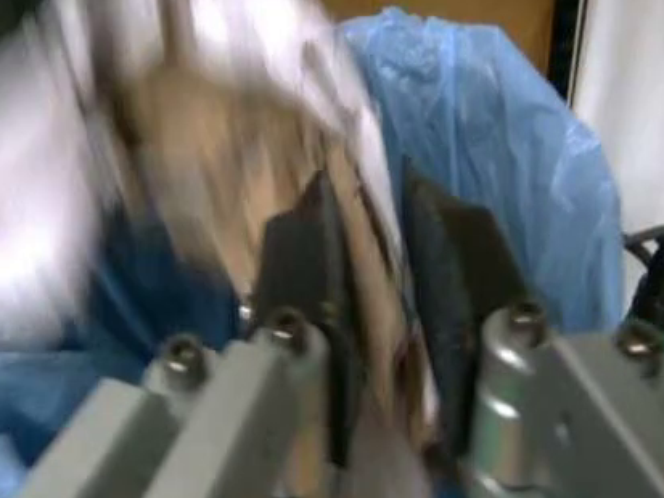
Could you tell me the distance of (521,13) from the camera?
1.849 feet

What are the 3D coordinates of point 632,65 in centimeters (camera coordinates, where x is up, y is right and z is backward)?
(11.2, 24.3, -42.0)

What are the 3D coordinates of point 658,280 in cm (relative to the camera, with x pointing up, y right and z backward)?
(-1.6, 23.4, -38.2)

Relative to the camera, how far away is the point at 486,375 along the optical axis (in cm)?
9.0

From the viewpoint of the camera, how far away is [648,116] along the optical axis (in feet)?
1.404

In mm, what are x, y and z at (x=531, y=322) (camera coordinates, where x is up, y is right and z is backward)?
(-9, 32, -87)

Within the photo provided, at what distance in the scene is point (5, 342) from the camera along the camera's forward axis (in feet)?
0.543

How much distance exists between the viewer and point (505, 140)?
186mm

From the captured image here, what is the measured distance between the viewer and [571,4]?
569 millimetres

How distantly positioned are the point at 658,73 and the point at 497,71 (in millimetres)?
302

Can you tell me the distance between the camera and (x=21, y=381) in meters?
0.160

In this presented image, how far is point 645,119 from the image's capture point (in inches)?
16.93

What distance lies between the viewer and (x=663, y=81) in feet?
1.354
